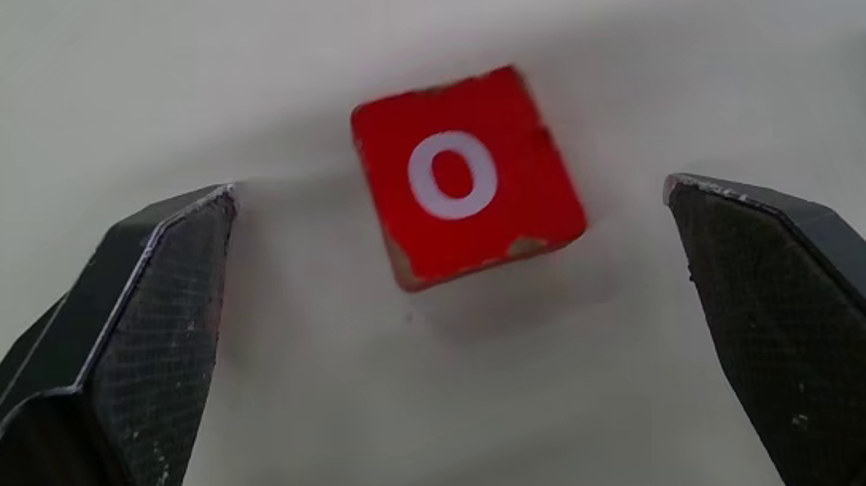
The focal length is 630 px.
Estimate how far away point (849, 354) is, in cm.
6.2
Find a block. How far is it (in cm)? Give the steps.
Location: (463, 178)
Edge pixels: (374, 202), (555, 147)
Span in pixels = √((555 − 374)² + (202 − 147)²) = 189 px
Actual span ≈ 3.0 cm
Depth = focal length × actual span / span in pixels = 630 × 3.0 / 189 = 10.0 cm
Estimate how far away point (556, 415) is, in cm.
9.0
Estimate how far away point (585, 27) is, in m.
0.117
